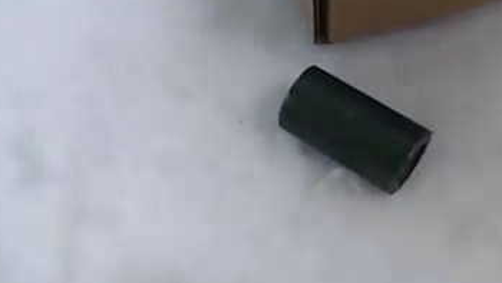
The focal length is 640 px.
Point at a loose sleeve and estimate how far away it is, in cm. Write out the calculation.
Position in the image: (353, 128)
Opposite edges: (289, 93), (416, 166)
Size in the image = sqrt((416 - 289)^2 + (166 - 93)^2) = 146 px
True size ≈ 3.8 cm
Depth = focal length * true size / size in the image = 640 * 3.8 / 146 = 16.7 cm
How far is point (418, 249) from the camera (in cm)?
16.4
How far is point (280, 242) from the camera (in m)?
0.171
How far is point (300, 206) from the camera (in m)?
0.174
